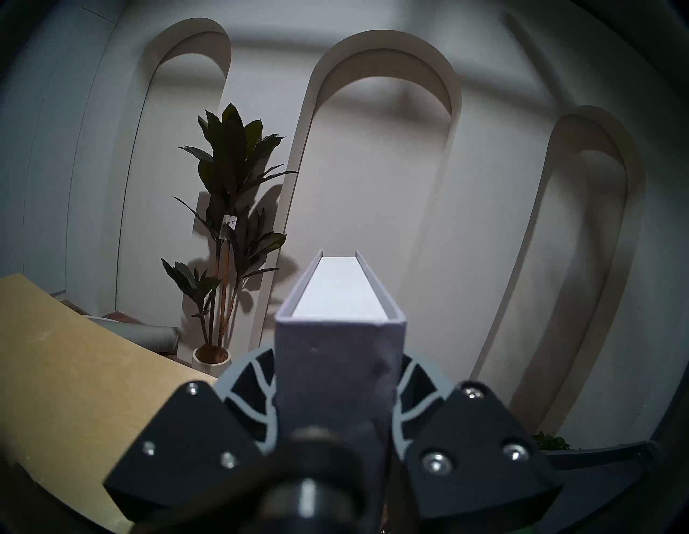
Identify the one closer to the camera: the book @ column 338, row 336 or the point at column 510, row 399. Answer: the book @ column 338, row 336
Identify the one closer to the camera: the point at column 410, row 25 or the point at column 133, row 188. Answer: the point at column 410, row 25
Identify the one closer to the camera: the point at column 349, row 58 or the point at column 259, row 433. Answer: the point at column 259, row 433
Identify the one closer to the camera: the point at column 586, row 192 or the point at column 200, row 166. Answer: the point at column 200, row 166
